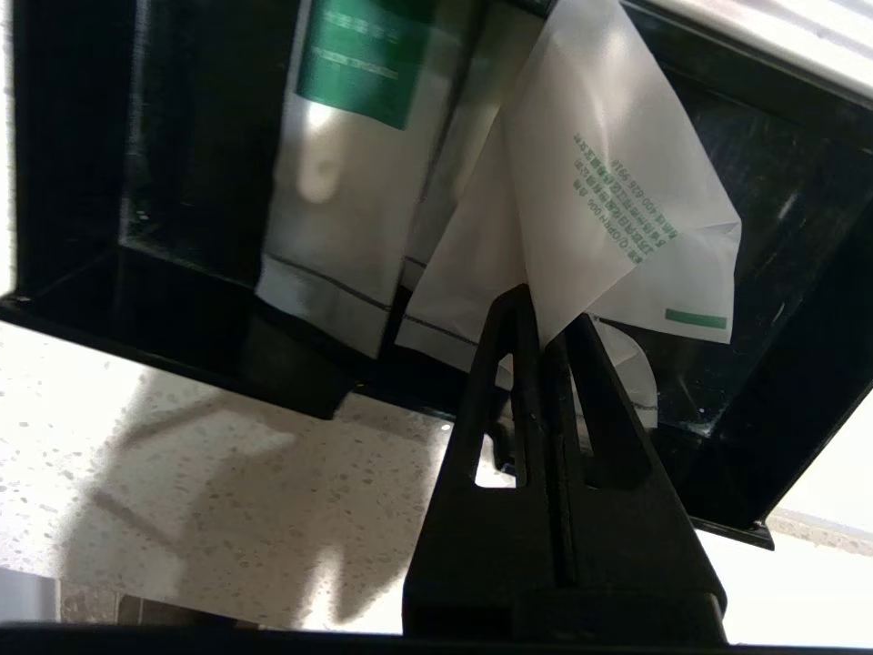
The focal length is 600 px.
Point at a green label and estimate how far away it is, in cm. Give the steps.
Position in the image: (366, 39)
Opposite edges: (305, 41), (421, 65)
Apparent span = √((421 - 305)² + (65 - 41)²) = 118 px
Real span ≈ 2.6 cm
Distance from the camera = focal length × real span / apparent span = 600 × 2.6 / 118 = 13.2 cm
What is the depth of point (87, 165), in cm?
14.6
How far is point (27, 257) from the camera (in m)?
0.137
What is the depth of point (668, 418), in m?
0.198
